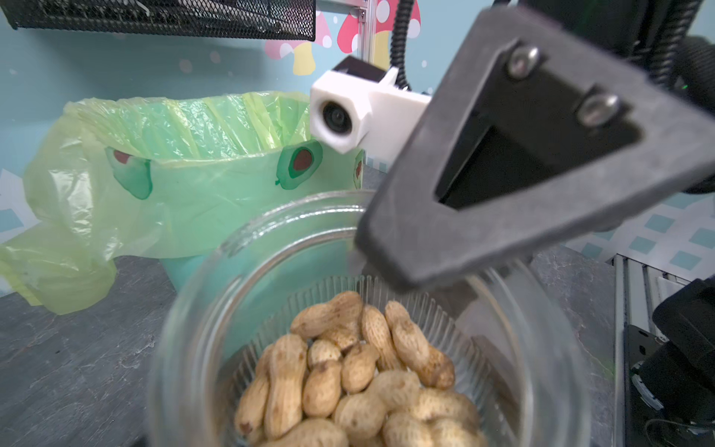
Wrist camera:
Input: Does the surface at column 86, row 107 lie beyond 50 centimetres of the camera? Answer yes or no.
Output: no
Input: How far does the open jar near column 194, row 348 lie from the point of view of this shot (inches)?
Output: 2.8 inches
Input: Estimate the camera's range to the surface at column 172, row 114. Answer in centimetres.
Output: 28.2 centimetres
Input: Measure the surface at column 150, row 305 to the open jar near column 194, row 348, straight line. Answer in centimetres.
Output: 40.8 centimetres
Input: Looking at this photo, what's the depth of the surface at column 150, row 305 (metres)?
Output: 0.369 metres
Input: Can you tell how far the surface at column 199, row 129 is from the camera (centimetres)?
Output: 30.1 centimetres
